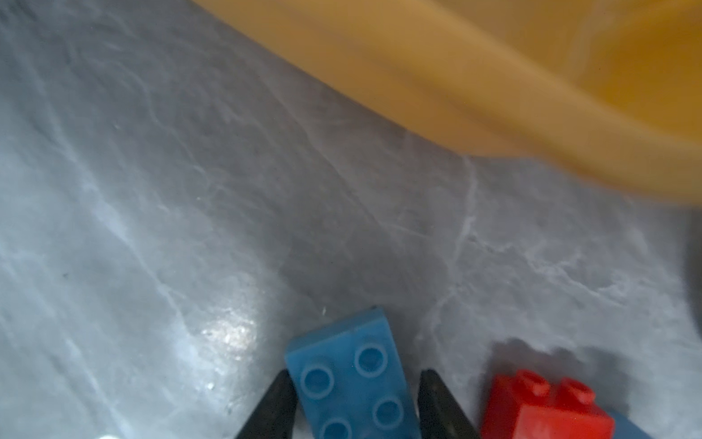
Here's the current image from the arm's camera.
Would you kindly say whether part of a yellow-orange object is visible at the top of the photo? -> Yes
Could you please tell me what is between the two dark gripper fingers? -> A blue toy brick
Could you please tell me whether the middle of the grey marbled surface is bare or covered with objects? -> Bare
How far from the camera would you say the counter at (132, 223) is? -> 91 mm
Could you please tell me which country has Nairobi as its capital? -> Kenya
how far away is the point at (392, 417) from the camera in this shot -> 87 mm
